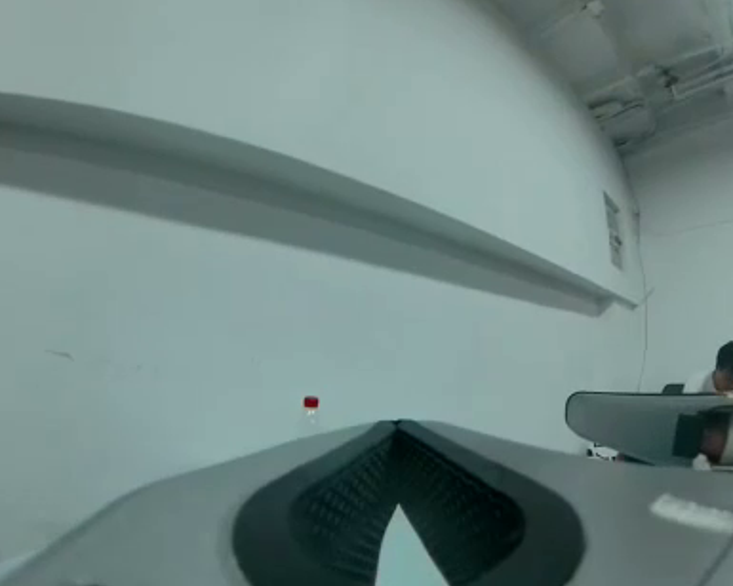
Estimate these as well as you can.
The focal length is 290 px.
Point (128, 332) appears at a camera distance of 0.55 meters.
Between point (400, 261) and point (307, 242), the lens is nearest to point (307, 242).
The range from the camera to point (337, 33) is 0.68 meters.
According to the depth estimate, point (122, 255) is 0.56 meters from the camera.
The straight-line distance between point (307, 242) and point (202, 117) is 0.40 meters.
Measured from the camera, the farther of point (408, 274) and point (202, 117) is point (408, 274).
